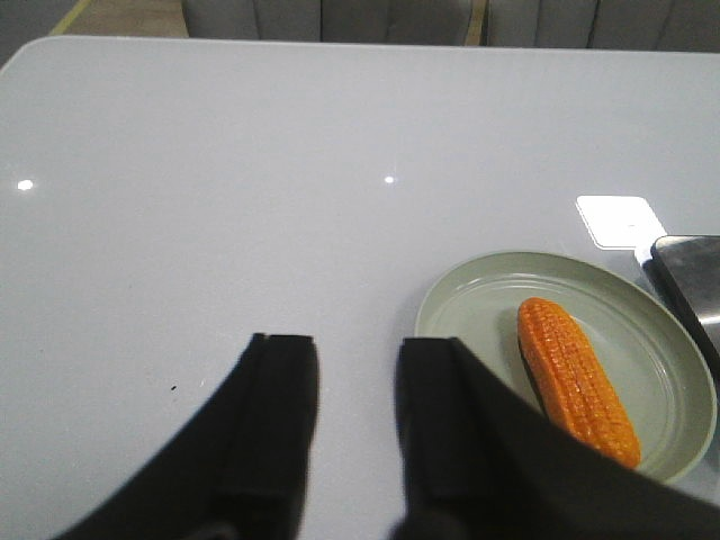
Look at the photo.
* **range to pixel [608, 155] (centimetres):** 61.1
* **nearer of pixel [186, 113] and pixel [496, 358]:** pixel [496, 358]
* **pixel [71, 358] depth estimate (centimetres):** 38.9
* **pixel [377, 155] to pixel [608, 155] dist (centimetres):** 25.5
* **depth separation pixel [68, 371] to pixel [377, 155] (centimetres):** 20.9
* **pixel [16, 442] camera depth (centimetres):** 34.3
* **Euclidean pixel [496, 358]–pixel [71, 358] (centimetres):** 29.9
